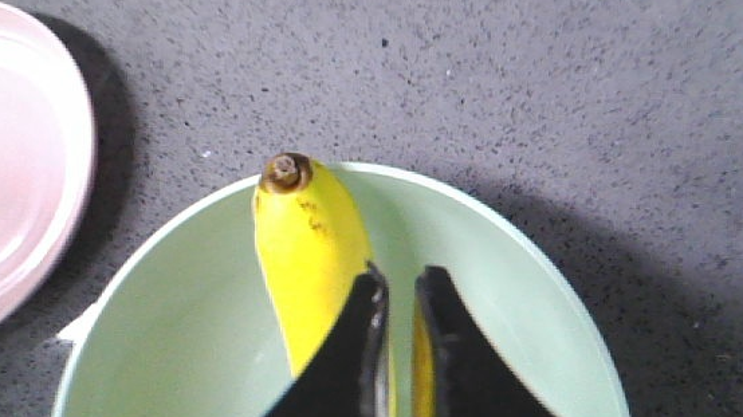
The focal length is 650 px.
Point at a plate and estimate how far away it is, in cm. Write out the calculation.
Position in the image: (23, 114)
Opposite edges: (24, 14), (24, 301)
Apparent span = 301 - 14 = 287 px
Real span ~ 15.3 cm
Distance = focal length * real span / apparent span = 650 * 15.3 / 287 = 34.7 cm
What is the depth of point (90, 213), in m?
0.351
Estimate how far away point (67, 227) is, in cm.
32.5
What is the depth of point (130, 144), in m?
0.358
